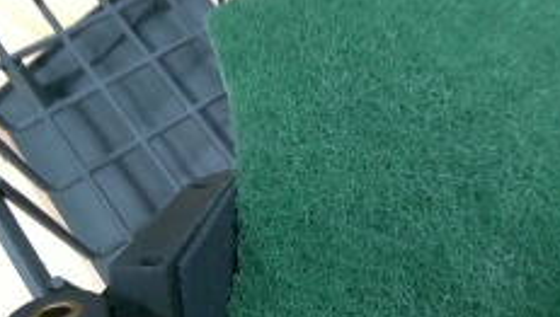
Tell me how far into the scene the point at [214, 274] sits, measured from the camera. Report lengths in inches. A rough figure will do.
Answer: 3
distance from camera to the point at [389, 170] in inches? A rough figure will do.
Answer: 3
Looking at this photo, what's the depth of the point at [311, 90] in inches? A rough figure will do.
Answer: 4
How far is it from the point at [330, 143] over to the point at [214, 274] in inches? A rough figure will do.
Answer: 1
Distance of the point at [440, 313] from the lens in inches? A rough figure will do.
Answer: 3
What's the camera depth reading for the point at [330, 143] in inches? A rough figure will do.
Answer: 4
Along the viewing direction, how far away is the point at [449, 173] in inches? A rough figure will do.
Answer: 3
Depth of the point at [369, 180] from the viewer in inches? A rough figure will do.
Answer: 3
